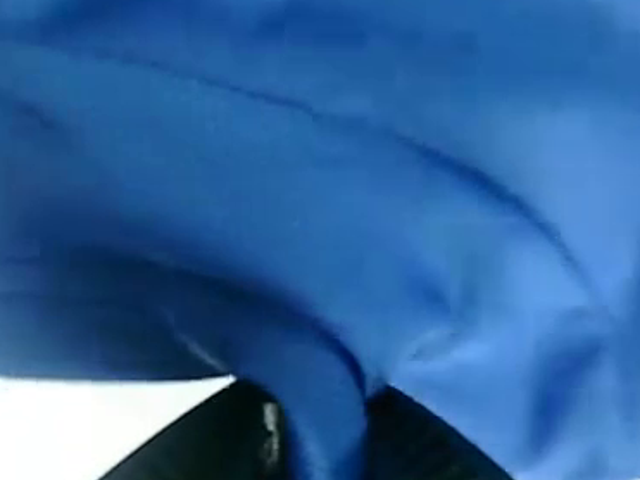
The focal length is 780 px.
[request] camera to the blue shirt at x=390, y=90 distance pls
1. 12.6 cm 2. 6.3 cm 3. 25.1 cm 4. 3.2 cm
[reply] 1
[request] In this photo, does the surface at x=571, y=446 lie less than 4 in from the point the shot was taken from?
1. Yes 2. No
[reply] 2
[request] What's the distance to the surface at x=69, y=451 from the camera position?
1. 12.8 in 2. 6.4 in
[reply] 2
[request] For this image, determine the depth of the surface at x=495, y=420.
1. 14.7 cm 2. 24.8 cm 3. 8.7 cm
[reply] 1
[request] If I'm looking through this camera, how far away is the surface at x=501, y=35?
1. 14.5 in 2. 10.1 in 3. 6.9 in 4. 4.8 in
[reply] 4
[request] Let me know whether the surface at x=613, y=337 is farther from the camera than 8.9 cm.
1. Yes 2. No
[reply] 1
